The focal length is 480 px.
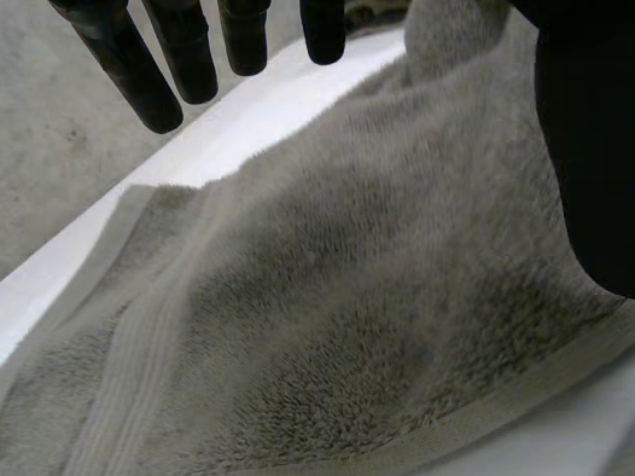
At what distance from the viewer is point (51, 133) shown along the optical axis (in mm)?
578

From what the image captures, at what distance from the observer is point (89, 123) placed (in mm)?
613

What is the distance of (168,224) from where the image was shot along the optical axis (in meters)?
0.290

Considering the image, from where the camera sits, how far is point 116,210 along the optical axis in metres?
0.303

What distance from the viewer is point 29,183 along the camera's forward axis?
55.9cm

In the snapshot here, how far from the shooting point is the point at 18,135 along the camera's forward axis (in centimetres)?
55.1
